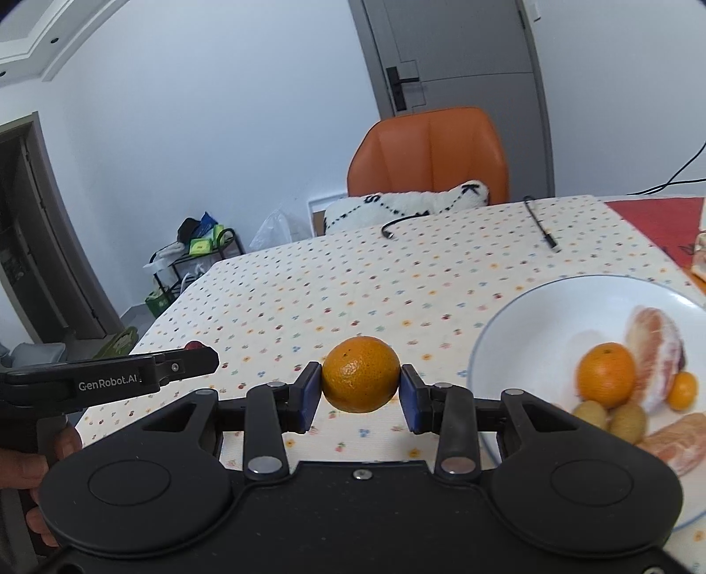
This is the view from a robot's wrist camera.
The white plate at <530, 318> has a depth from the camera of 0.22 metres.
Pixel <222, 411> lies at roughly 0.08 metres from the camera.
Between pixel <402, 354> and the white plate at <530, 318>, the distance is 0.11 metres.
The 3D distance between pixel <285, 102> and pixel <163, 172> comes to 0.94 metres.
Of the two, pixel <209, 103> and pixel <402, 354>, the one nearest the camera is pixel <402, 354>.
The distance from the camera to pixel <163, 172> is 1.74 metres.
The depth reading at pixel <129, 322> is 2.31 metres.
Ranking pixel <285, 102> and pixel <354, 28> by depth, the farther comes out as pixel <285, 102>.
